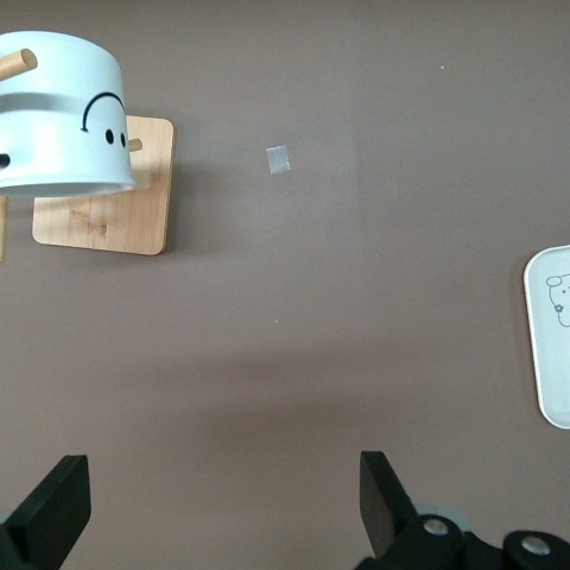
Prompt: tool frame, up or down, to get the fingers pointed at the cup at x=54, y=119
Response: It's up in the gripper's frame.

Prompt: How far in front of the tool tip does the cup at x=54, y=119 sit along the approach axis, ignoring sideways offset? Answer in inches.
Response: About 4.3 in.

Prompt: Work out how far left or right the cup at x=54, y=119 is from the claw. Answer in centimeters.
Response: Approximately 10.5 cm left.

